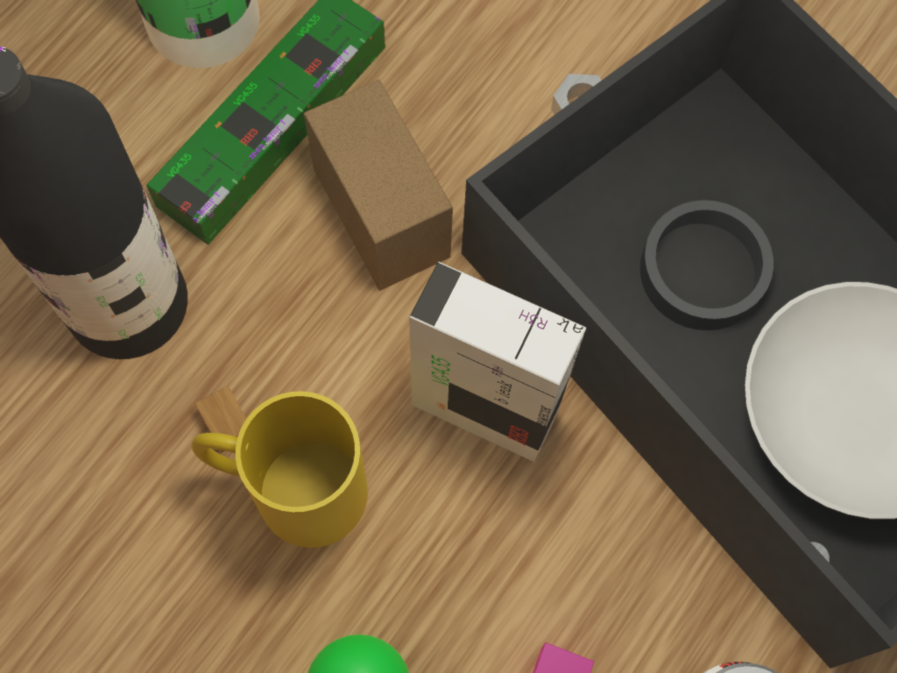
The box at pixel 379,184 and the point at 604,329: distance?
18.6 cm.

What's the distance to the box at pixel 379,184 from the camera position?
87.9 cm.

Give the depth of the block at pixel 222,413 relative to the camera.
89.5 cm.

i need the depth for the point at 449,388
84.0 cm.

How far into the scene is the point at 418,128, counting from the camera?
99.0 cm.

